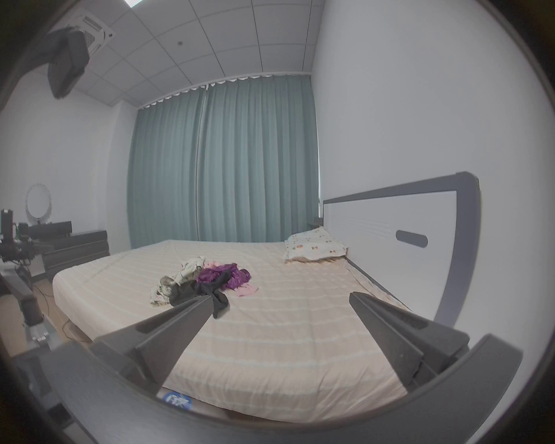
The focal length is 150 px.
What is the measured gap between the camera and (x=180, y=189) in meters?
1.968

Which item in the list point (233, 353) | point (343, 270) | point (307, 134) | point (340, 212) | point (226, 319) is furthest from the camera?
point (307, 134)

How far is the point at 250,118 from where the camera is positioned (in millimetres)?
1842

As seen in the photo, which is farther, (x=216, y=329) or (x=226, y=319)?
(x=226, y=319)

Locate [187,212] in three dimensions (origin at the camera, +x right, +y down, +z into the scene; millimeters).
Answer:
(-1317, -142, 1995)

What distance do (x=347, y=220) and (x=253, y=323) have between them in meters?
0.839

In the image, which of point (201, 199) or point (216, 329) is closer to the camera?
point (216, 329)

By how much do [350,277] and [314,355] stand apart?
0.526m

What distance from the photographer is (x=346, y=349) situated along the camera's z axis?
0.993ft

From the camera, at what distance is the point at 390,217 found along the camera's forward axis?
0.522 meters

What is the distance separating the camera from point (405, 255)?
1.406ft

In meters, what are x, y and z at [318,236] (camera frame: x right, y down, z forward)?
(0.360, 0.126, 1.288)

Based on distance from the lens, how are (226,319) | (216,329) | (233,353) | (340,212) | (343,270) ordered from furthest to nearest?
(340,212) → (343,270) → (226,319) → (216,329) → (233,353)

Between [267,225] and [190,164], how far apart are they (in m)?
1.450

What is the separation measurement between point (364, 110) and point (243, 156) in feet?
5.257

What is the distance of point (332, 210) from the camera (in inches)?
49.81

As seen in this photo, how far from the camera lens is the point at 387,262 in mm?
527

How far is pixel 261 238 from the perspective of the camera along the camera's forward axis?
6.568 feet

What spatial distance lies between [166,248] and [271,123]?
2.019 m

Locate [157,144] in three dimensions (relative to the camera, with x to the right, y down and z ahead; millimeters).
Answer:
(-2009, -1298, 1902)

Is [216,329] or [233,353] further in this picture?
[216,329]

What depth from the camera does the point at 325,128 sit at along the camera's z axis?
56.18 inches

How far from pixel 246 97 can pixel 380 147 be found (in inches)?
85.85
